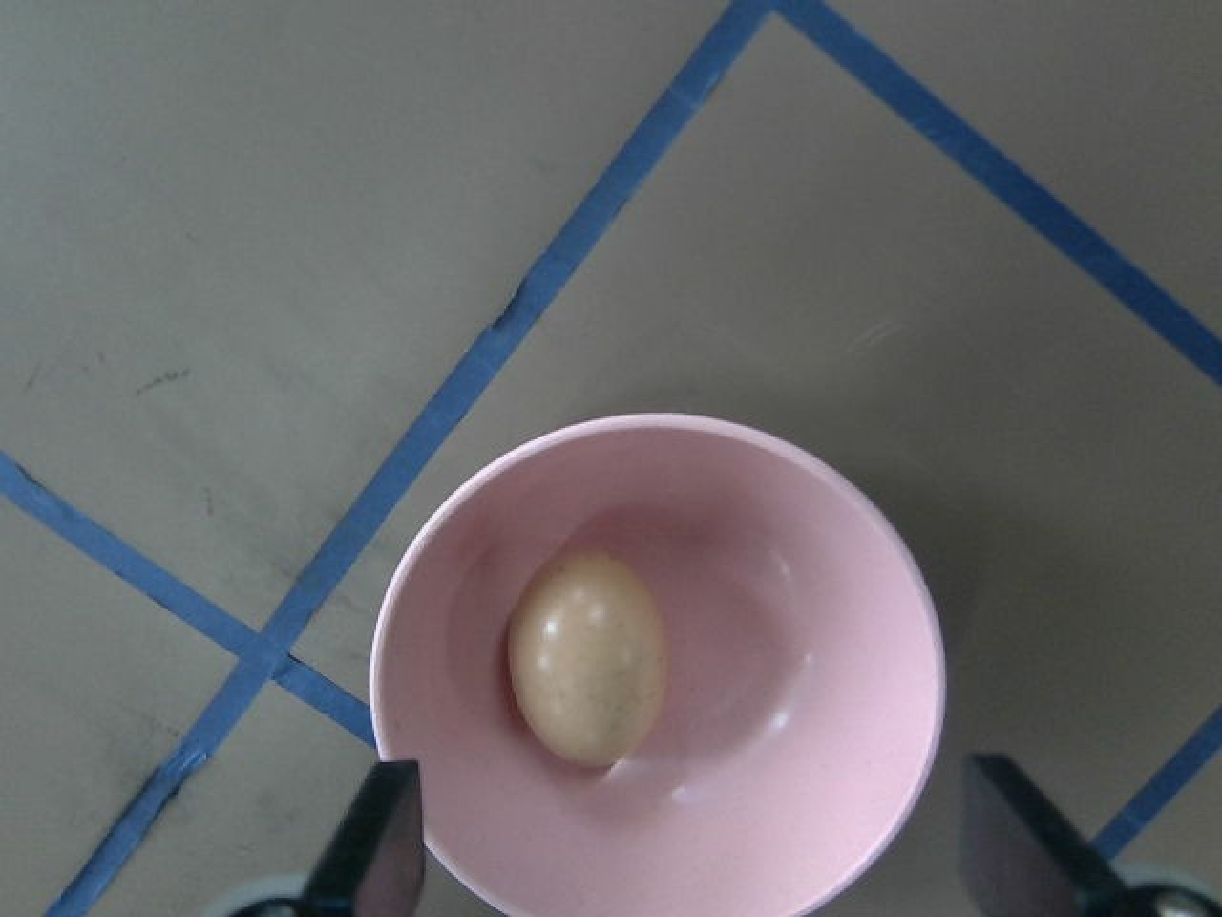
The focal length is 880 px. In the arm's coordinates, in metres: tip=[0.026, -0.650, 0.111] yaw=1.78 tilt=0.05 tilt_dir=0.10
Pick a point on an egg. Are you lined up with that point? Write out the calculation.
Egg: at (587, 656)
Where the gripper would land: (662, 619)
Gap right in the picture ≈ -0.021 m
Gap up in the picture ≈ -0.007 m
Picture right, in the arm's axes = (cos(yaw), sin(yaw)) = (cos(1.78), sin(1.78)) = (-0.208, 0.978)
Picture up, in the arm's axes = (-sin(yaw), cos(yaw)) = (-0.978, -0.208)
Move = gap right × picture right + gap up × picture up = -0.021 × (-0.208, 0.978) + (-0.007) × (-0.978, -0.208) = (0.011, -0.019) m
Goal = tip + move = (0.026, -0.650) + (0.011, -0.019) = (0.037, -0.669) m
Distance to move = √(0.011² + (-0.019)²) = 0.022 m
Lined up (within 0.02 m)? 0.022 ≥ 0.02, so no
